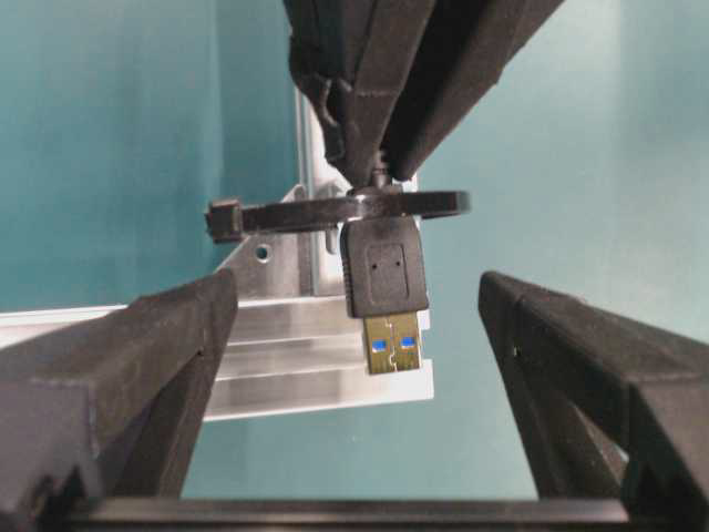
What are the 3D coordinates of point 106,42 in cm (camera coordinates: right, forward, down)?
(-6.8, 20.2, -6.3)

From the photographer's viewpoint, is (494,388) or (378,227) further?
(494,388)

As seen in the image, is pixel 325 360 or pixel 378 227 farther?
pixel 325 360

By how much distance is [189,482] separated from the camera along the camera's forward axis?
0.21m

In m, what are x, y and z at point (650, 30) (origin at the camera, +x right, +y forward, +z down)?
(0.104, 0.236, -0.078)

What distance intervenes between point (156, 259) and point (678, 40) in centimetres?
18.7

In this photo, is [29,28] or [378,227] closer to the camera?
[378,227]

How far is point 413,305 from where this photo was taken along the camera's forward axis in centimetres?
14.6

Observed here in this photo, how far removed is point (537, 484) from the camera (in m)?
0.13

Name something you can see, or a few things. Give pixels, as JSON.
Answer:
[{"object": "wire", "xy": [384, 280]}]

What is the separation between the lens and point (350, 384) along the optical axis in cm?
18.7

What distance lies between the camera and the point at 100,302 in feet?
0.66

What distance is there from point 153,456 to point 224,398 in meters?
0.05

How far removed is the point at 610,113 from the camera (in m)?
0.23

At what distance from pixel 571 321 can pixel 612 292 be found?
0.395 feet

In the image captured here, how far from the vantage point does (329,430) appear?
214 millimetres

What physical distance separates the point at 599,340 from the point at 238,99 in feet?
0.44

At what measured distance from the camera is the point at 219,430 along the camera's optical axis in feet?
0.68
